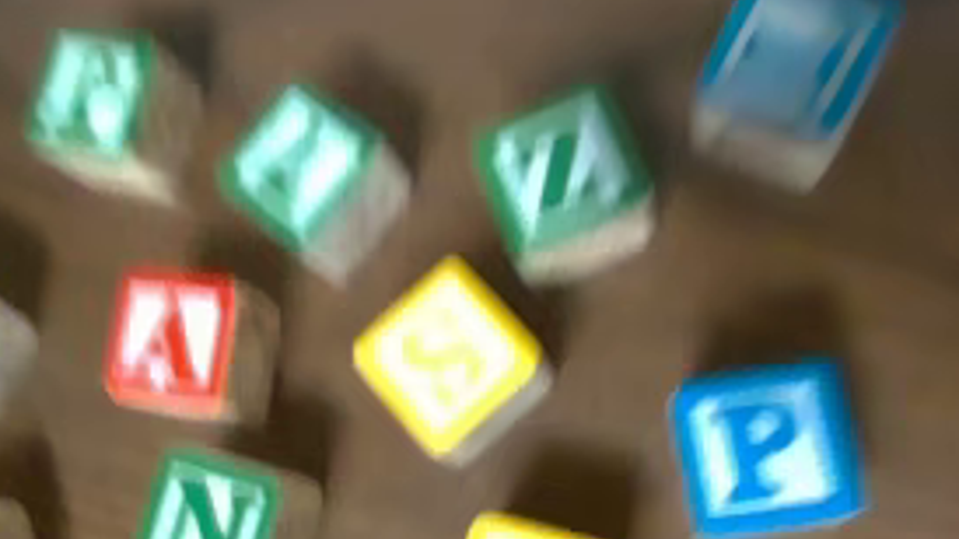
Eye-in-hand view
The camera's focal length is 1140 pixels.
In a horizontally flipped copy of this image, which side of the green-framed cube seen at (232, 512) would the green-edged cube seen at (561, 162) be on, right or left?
left
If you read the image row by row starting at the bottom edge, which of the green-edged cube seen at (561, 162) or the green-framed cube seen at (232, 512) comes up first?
the green-framed cube
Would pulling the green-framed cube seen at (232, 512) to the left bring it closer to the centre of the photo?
no
